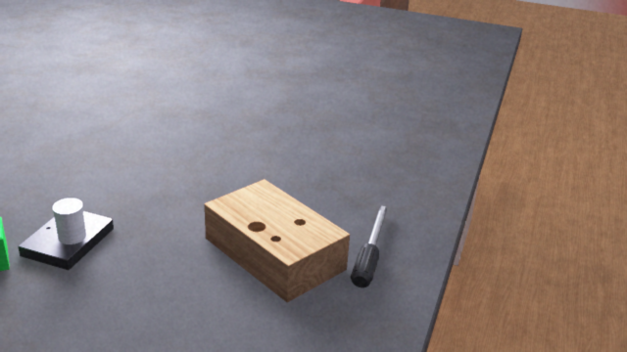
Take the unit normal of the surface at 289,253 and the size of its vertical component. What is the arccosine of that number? About 0°
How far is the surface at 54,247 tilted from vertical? About 90°
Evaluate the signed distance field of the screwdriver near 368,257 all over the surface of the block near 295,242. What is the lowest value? About 0.7 centimeters
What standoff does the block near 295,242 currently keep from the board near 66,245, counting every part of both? About 9.7 centimeters
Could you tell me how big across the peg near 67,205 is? About 2.7 centimeters
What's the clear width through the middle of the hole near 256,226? About 1.8 centimeters
